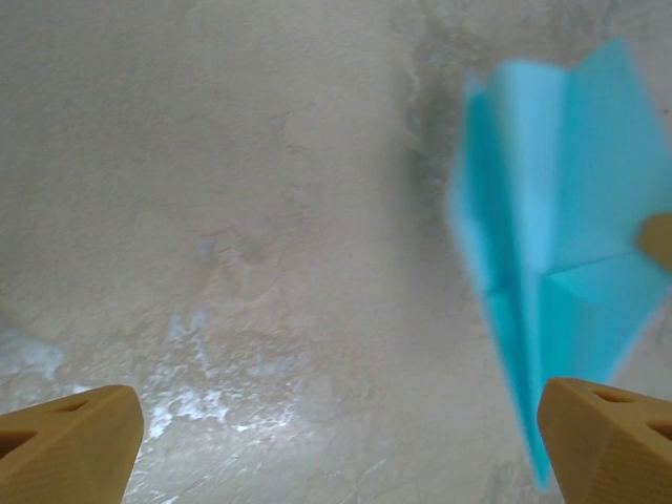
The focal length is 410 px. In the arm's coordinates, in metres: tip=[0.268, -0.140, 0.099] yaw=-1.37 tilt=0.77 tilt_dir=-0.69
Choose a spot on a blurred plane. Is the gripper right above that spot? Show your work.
Blurred plane: pixel (546, 261)
Going straight down, the gripper lands at: (205, 335)
Error right in the picture: about 0.128 m
Error up in the picture: about 0.029 m
Picture right, in the arm's axes = (cos(yaw), sin(yaw)) = (cos(-1.37), sin(-1.37)) = (0.199, -0.980)
Picture up, in the arm's axes = (-sin(yaw), cos(yaw)) = (0.980, 0.199)
Move = error right * picture right + error up * picture up = 0.128 * (0.199, -0.980) + 0.029 * (0.980, 0.199) = (0.054, -0.120) m
New position = tip + move = (0.268, -0.140) + (0.054, -0.120) = (0.322, -0.260) m
Distance to move = sqrt(0.054^2 + (-0.120)^2) = 0.132 m
Lined up (within 0.02 m)? 0.132 >= 0.02, so no
